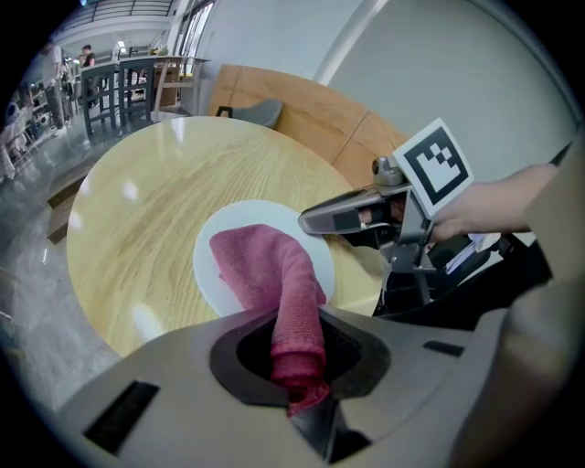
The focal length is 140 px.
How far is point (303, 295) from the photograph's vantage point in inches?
3.49

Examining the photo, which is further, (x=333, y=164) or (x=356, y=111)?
(x=333, y=164)

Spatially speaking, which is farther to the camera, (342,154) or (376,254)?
(342,154)

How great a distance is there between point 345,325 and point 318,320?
17 millimetres

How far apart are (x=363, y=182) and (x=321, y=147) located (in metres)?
0.372

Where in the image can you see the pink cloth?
(265, 269)

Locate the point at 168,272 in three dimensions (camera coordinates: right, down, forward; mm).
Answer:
(-111, 35, 95)

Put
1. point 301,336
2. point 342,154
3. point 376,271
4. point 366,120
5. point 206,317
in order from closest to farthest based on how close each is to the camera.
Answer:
1. point 301,336
2. point 206,317
3. point 376,271
4. point 366,120
5. point 342,154

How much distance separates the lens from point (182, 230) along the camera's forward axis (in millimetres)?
117

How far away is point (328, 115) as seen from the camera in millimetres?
692

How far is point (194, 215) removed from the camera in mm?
131

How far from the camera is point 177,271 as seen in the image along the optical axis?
0.324ft

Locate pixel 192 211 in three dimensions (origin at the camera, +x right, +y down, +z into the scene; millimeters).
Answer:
(-112, -25, 132)

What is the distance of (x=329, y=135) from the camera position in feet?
2.519

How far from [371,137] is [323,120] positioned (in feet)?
1.079

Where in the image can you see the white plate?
(274, 214)

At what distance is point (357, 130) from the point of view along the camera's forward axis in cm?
65.3

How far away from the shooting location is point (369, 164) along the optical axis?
716 millimetres

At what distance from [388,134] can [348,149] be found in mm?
250
